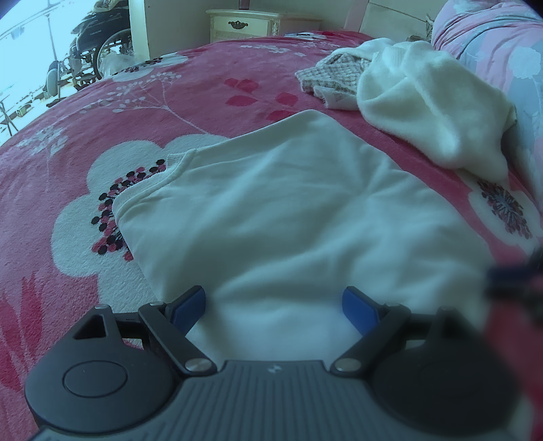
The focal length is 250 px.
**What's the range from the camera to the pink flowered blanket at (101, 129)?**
0.301m.

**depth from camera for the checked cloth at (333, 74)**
0.415m.

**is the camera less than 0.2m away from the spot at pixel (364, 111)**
No.

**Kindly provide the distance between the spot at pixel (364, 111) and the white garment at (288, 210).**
0.266m.

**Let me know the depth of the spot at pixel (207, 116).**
0.337m.

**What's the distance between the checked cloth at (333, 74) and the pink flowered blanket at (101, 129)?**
0.423m.

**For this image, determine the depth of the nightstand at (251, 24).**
0.997m.

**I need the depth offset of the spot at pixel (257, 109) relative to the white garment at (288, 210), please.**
0.167m.

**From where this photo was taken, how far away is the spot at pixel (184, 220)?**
0.176m.

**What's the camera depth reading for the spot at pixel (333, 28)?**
1.077m.

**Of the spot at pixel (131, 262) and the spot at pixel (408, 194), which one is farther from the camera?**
The spot at pixel (408, 194).

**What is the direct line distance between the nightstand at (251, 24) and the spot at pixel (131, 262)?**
1.380m.

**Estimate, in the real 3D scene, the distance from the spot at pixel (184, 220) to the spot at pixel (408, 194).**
0.201m.

